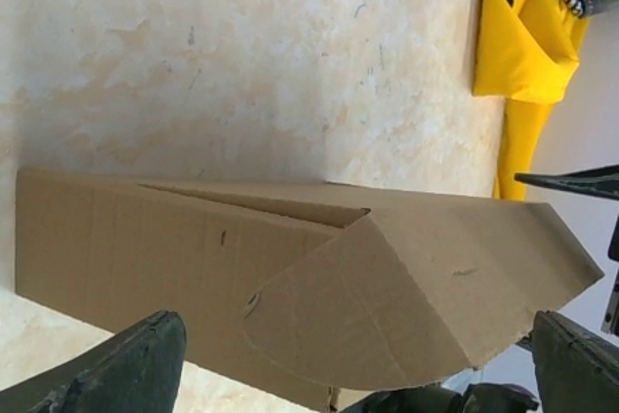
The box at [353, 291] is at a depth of 0.19 metres.
